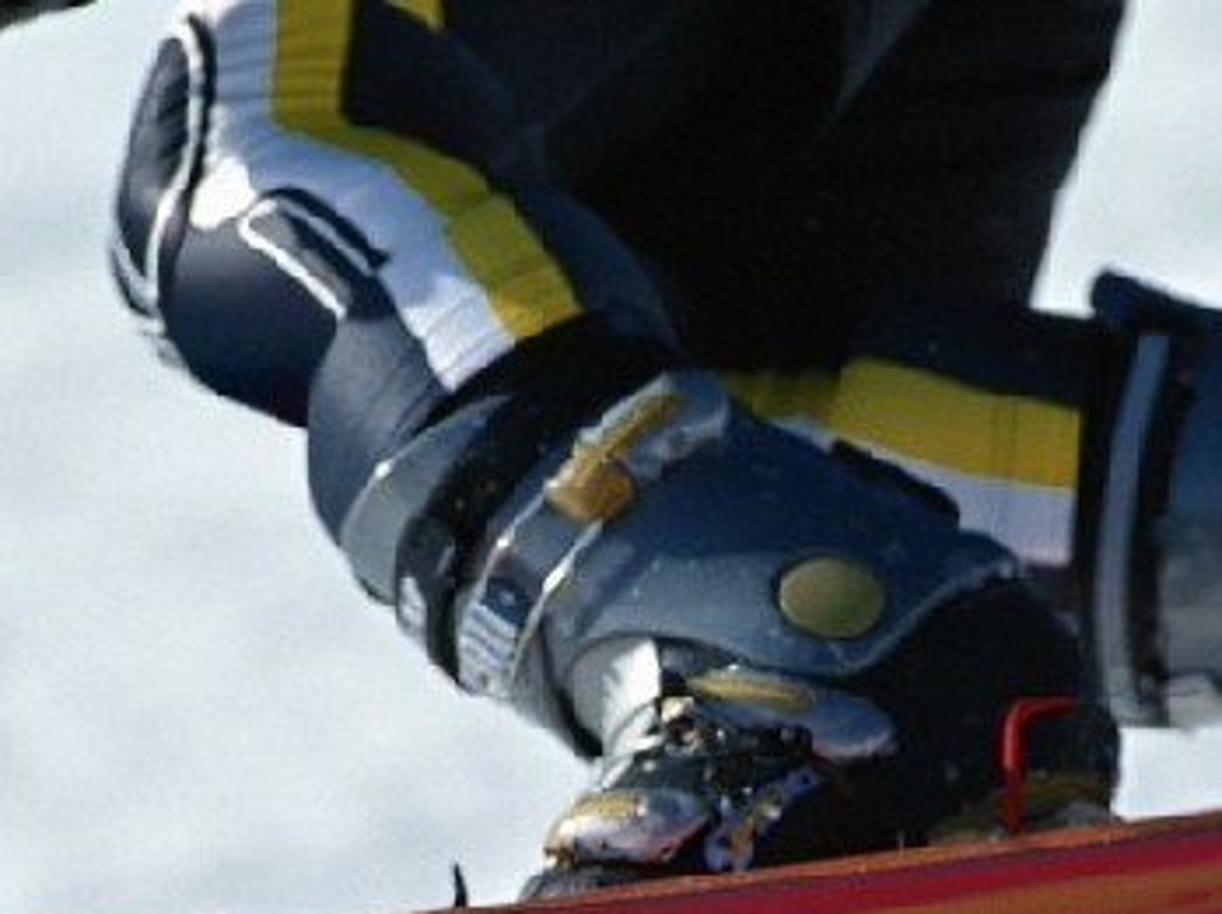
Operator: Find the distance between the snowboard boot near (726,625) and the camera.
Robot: ~2.03 m
